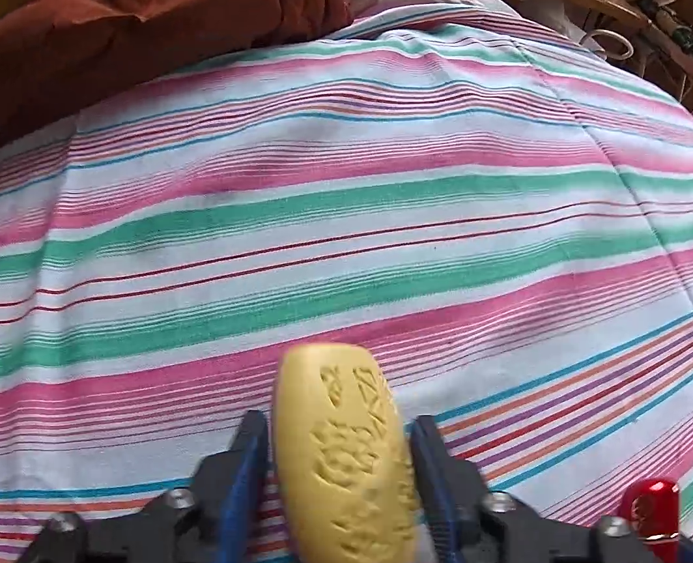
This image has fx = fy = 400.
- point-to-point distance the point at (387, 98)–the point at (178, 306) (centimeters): 15.3
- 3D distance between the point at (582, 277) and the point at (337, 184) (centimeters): 11.7
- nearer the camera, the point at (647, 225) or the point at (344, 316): point at (344, 316)
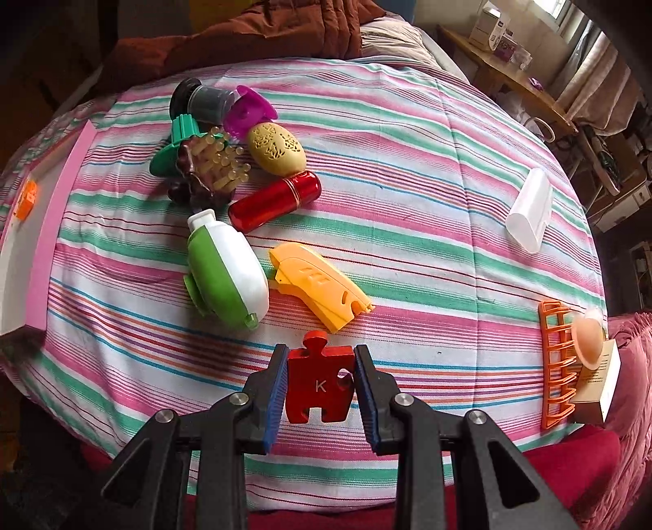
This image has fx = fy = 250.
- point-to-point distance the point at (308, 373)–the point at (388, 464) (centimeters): 9.9
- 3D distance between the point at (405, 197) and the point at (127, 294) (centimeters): 23.4
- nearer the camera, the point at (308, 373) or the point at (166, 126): point at (308, 373)
